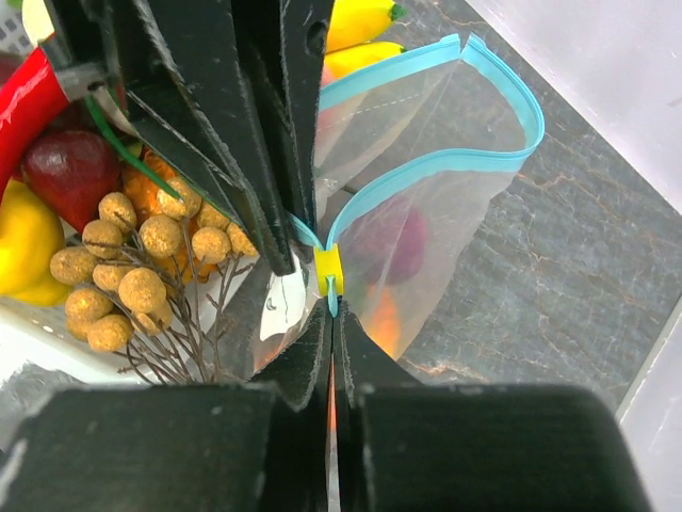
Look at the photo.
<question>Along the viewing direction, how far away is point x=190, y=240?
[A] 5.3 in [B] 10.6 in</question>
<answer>B</answer>
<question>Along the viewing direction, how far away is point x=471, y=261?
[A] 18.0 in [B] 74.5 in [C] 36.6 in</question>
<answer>A</answer>
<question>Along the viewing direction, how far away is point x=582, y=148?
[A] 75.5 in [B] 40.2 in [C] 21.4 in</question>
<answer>C</answer>
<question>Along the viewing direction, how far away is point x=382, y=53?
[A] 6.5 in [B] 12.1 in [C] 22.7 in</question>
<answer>B</answer>
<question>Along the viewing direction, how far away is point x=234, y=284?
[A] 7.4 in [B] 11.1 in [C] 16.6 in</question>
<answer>B</answer>
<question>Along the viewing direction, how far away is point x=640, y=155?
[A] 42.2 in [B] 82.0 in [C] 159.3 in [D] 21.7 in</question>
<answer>D</answer>
